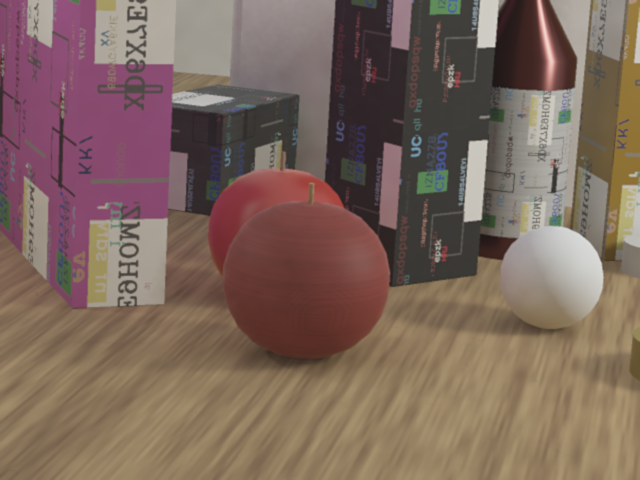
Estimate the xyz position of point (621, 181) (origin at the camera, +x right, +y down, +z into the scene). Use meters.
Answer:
(0.188, -0.037, 1.128)

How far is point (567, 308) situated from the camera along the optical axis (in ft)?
3.107

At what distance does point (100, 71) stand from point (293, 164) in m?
0.378

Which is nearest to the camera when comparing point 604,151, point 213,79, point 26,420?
point 26,420

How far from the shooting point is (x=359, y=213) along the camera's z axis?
3.469 feet

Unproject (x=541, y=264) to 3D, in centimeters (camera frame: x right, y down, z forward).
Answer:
(11.6, 1.3, 94.4)

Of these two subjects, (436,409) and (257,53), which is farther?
(257,53)

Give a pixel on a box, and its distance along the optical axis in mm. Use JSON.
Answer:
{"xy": [226, 140], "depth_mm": 1191}

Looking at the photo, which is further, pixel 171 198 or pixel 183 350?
pixel 171 198

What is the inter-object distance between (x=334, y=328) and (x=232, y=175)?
0.363m

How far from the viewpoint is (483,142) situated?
1060mm

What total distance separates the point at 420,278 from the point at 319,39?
0.301 meters

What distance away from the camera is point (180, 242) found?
1121 millimetres

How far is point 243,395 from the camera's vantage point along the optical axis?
0.828 metres

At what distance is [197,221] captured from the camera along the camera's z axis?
118.2 cm

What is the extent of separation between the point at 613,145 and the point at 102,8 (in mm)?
361

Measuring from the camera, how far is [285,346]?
0.869m

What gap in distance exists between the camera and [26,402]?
80.0 cm
